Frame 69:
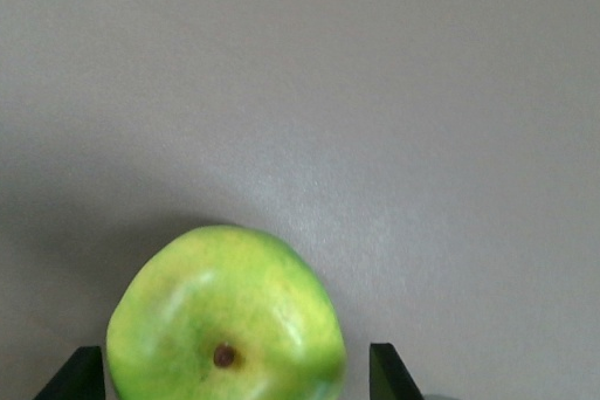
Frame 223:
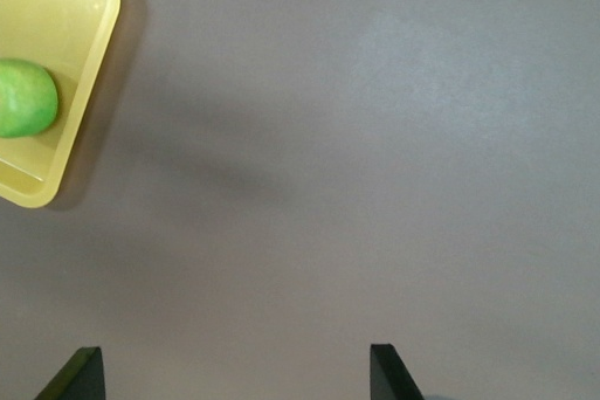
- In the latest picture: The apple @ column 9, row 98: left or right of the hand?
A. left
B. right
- A
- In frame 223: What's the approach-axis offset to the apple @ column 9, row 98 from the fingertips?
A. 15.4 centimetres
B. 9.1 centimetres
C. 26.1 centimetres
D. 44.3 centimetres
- C
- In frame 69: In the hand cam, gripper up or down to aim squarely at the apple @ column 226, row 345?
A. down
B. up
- B
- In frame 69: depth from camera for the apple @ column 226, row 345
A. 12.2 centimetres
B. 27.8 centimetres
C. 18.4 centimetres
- A
